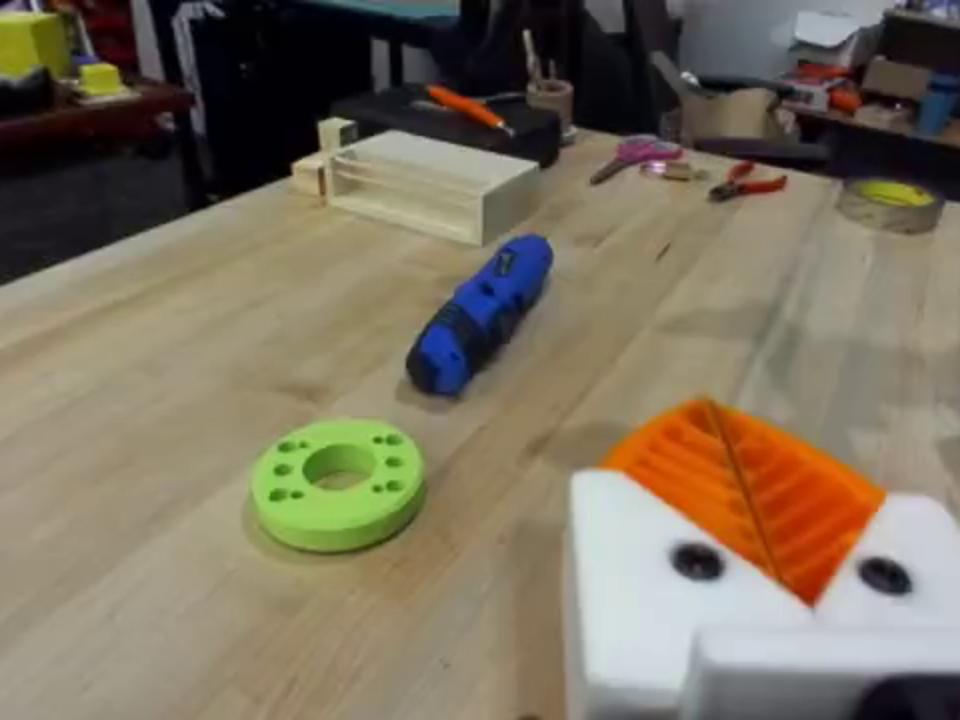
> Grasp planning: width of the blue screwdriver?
5.3 centimeters
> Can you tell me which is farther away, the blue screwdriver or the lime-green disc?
the blue screwdriver
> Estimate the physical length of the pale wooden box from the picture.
21.0 centimeters
